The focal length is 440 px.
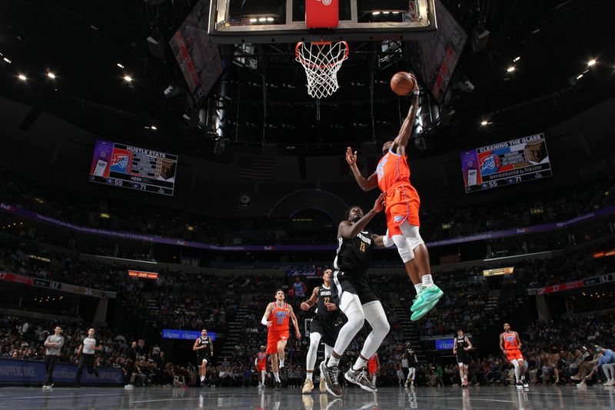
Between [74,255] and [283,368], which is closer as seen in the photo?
[283,368]

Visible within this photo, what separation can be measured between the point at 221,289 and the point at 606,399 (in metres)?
29.8

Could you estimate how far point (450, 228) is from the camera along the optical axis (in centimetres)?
3500

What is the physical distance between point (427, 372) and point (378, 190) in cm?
1687

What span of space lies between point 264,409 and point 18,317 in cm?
2559

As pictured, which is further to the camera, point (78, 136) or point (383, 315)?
point (78, 136)

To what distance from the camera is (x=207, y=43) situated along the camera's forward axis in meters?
15.6

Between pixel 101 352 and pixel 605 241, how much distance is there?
29.0 m

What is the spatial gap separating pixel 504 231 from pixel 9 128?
34.7 m

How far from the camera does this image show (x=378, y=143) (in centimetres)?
2759

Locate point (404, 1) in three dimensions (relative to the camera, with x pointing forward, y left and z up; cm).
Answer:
(757, -168, 353)

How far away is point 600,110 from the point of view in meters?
27.9

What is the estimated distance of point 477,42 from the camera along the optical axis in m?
13.8

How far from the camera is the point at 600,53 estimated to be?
22.5 meters

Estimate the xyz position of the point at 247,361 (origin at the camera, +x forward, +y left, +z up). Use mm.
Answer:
(23328, 3178, -8325)

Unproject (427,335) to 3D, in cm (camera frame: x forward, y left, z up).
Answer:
(2661, -727, -795)

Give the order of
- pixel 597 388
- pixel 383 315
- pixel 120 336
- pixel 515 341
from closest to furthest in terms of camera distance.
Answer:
pixel 383 315
pixel 597 388
pixel 515 341
pixel 120 336

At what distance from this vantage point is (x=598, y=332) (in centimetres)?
1903

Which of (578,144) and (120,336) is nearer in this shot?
(120,336)

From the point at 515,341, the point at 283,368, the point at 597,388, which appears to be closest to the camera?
the point at 597,388

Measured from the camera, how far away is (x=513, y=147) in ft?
95.1

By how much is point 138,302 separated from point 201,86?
55.3ft

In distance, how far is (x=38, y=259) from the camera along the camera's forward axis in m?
26.5
